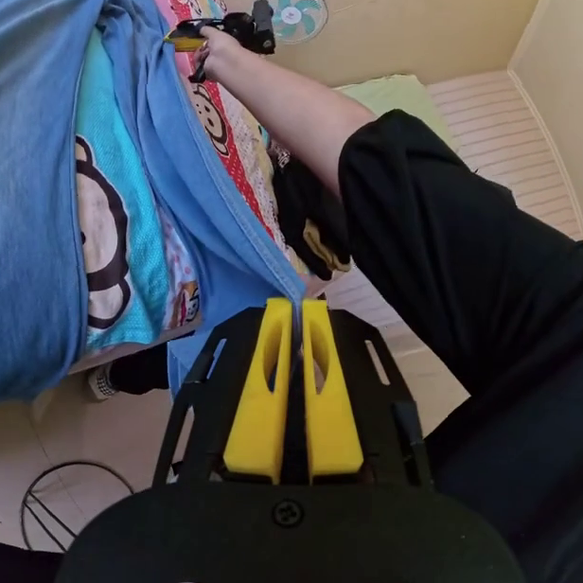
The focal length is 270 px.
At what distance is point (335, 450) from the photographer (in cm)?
6.2

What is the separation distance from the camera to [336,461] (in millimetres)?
59

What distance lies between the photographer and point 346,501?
0.149ft

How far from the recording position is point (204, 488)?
4.7cm

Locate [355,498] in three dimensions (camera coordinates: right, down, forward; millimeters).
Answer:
(14, 44, 46)

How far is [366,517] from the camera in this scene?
42 mm

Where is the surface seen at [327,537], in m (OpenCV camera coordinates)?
(0.007, 0.049, 0.039)

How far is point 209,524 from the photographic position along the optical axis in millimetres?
41

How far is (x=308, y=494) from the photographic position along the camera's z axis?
0.155 feet

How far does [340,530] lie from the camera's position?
40mm

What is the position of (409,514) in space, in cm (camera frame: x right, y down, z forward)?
(2.5, 4.7, 4.1)

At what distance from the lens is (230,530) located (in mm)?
40
